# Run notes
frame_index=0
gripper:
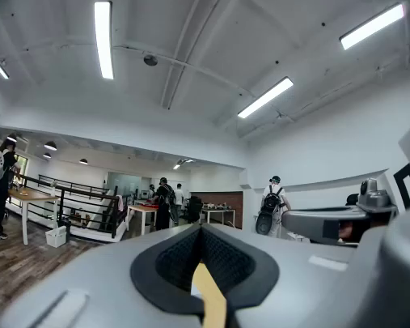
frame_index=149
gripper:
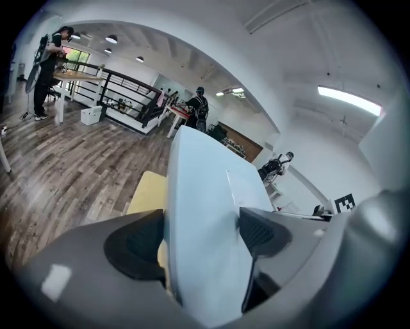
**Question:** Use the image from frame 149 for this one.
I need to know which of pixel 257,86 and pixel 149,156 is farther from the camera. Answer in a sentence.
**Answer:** Pixel 257,86 is more distant.

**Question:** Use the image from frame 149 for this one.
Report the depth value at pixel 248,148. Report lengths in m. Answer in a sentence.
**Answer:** It's 4.13 meters away.

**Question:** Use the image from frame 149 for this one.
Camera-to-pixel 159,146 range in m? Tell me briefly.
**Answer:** Approximately 2.00 meters.

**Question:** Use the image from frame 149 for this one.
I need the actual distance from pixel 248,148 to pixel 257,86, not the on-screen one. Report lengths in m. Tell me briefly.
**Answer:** Around 2.73 meters, point to point.

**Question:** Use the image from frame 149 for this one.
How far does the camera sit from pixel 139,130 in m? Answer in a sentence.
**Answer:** The camera is 1.87 meters from pixel 139,130.

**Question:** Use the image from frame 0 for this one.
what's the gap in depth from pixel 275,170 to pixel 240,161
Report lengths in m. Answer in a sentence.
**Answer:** Pixel 240,161 is farther by 0.72 meters.

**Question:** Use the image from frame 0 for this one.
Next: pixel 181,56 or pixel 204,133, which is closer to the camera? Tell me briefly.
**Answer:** Closer: pixel 181,56

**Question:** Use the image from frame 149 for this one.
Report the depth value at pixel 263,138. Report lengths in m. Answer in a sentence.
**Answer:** I'd say 3.57 meters.

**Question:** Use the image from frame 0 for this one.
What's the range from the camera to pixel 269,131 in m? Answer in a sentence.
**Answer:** The depth is 3.58 meters.

